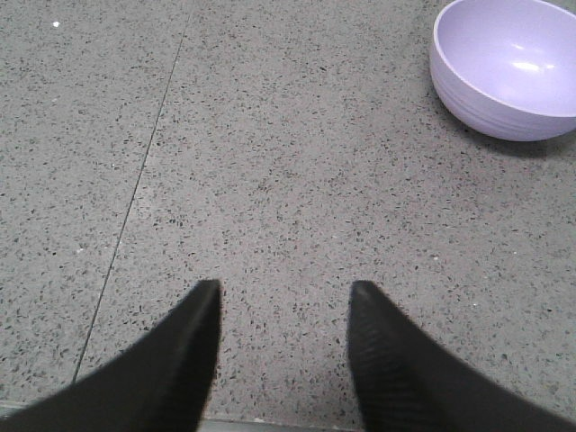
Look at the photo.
Measure how far the bowl is from the gripper's fingertips. Report lengths in centimeters. Use a full sentence. -> Measured at the fingertips, my distance to the bowl is 34.5 centimetres.
